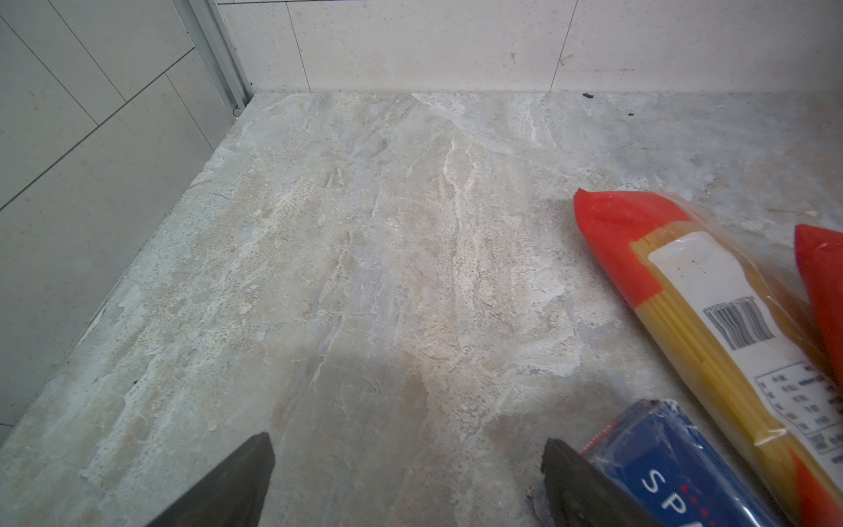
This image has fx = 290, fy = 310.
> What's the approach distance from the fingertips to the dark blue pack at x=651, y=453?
0.013 meters
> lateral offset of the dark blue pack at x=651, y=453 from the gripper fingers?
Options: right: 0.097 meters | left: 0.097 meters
right: 0.097 meters
